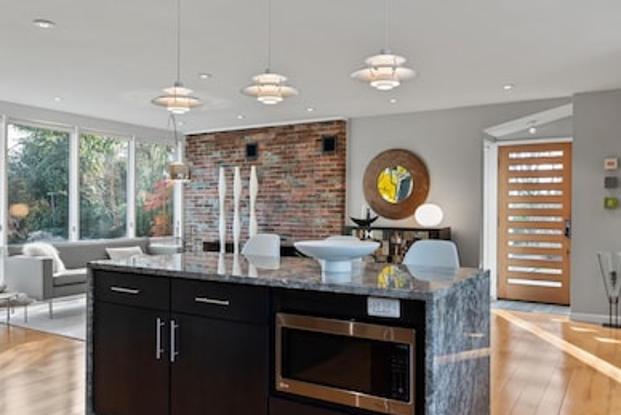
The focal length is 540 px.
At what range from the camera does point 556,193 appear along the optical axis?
7108 mm

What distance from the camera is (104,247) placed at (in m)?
7.35

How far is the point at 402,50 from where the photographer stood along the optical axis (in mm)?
4399

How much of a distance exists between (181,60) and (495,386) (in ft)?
12.0

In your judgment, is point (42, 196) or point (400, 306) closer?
point (400, 306)

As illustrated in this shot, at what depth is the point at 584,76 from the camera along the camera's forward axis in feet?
17.1

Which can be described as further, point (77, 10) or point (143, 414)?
point (77, 10)

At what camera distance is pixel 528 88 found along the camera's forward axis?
5833 mm

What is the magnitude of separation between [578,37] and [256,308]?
3.27 metres

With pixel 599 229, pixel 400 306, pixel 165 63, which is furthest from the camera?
pixel 599 229

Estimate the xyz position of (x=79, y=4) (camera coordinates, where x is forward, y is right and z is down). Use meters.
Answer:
(3.44, -1.47, -1.29)

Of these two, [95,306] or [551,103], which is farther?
[551,103]

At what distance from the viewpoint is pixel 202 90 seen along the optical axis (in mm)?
6014

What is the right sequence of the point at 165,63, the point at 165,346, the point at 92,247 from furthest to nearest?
the point at 92,247 > the point at 165,63 > the point at 165,346

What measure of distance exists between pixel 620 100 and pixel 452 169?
2017 mm

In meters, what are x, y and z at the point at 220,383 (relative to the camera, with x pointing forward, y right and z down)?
(2.54, -0.42, 0.82)

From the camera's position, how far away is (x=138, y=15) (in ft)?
12.0

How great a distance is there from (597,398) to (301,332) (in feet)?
8.09

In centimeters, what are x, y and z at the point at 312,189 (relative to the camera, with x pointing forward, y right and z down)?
(797, 3, -26)

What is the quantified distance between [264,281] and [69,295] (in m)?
4.71

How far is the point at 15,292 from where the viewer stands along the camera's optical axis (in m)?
6.11

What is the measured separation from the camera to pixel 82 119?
7777mm

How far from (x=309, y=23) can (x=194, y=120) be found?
4849mm
